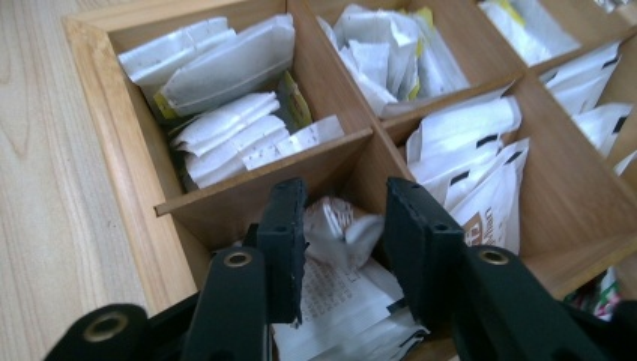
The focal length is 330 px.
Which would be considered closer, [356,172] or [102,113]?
[102,113]

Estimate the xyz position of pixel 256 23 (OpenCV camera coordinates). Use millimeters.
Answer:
(-24, -62, 129)

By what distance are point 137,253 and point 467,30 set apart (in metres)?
0.152

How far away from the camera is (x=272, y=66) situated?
139mm

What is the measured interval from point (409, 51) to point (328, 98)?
0.044 metres

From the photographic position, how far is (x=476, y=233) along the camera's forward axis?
120 millimetres

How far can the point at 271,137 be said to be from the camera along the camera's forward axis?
0.125m

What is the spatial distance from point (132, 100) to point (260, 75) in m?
0.053

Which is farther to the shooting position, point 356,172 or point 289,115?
point 289,115

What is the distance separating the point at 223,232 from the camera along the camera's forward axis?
0.115 meters

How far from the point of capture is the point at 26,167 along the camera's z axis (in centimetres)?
16.3

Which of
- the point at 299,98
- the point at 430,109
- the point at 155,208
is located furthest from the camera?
the point at 299,98

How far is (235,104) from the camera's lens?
134 millimetres

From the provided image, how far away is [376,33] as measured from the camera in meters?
0.141

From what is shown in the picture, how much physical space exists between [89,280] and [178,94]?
0.097 meters

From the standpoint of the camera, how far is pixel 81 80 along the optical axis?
0.336 feet

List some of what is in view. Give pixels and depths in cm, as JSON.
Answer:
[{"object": "crumpled sachet", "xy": [341, 226], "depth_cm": 11.3}]

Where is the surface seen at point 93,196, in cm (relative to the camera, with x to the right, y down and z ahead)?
(-11.2, 0.8, 16.2)
